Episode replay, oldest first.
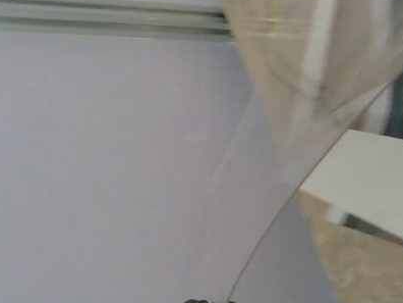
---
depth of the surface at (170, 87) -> 45.6 cm
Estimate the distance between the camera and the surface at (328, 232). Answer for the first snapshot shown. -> 31.2 cm
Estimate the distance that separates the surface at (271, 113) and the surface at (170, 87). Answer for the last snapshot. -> 12.9 cm
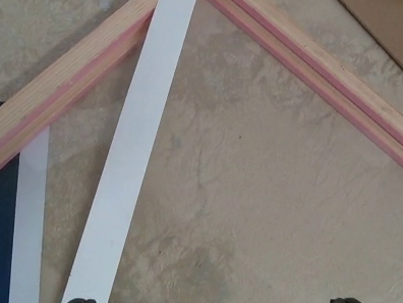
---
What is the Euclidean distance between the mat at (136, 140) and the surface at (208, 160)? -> 5.0 cm
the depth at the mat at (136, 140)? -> 26.8 cm
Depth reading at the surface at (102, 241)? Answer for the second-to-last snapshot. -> 33.4 cm
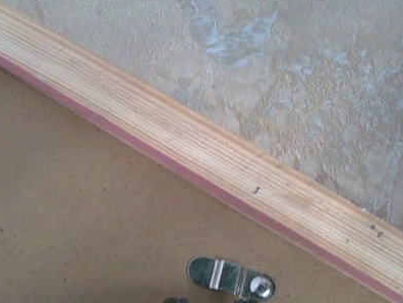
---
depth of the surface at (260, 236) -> 10.8 cm
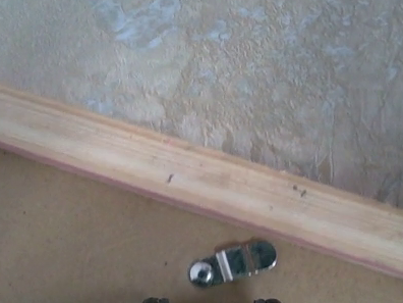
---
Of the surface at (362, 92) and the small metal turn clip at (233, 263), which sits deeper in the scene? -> the surface at (362, 92)
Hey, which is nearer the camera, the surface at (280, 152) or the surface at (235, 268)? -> the surface at (235, 268)
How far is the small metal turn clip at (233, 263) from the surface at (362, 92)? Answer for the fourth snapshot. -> 7.2 cm
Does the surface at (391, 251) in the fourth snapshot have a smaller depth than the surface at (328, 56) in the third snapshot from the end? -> yep
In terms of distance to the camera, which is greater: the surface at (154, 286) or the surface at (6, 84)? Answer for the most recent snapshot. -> the surface at (6, 84)
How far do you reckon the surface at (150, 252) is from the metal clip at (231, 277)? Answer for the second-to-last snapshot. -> 2.3 cm
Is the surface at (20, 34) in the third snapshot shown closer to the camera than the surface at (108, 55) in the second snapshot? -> yep
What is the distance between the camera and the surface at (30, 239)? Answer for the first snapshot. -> 32.1 cm
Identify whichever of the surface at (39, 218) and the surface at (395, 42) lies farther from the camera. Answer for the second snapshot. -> the surface at (395, 42)
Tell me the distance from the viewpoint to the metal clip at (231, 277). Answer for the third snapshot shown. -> 10.3 cm
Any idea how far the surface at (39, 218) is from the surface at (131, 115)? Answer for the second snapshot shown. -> 8.8 cm
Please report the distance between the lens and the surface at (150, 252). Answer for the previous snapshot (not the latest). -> 10.7 cm
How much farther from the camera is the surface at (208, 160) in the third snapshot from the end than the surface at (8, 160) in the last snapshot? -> 15.9 cm
